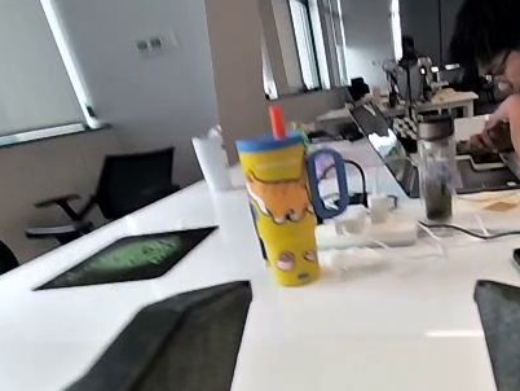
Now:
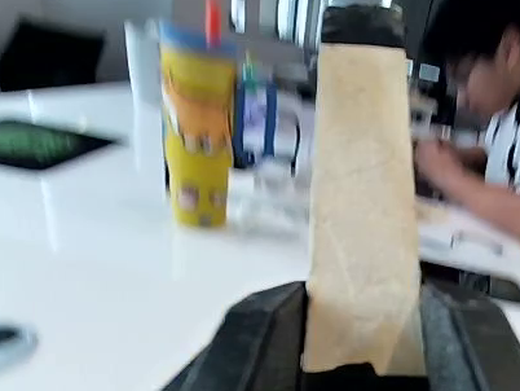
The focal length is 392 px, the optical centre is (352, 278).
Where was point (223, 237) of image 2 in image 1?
[322, 285]
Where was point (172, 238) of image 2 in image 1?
[282, 302]
